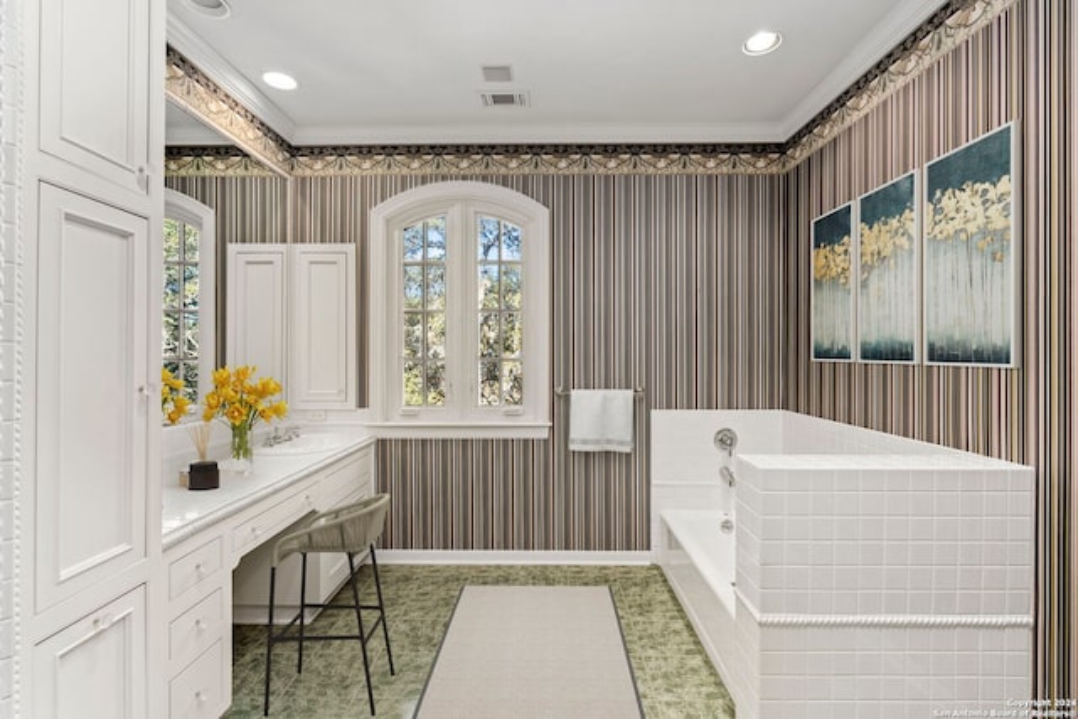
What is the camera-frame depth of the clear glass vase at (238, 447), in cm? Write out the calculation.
Opposite edges: (243, 426), (239, 472)
Real size across the view: about 20.4 cm
Size in the image = sqrt((243 - 239)^2 + (472 - 426)^2) = 46 px
Focal length: about 610 px
Distance = focal length * real size / size in the image = 610 * 20.4 / 46 = 270.5 cm
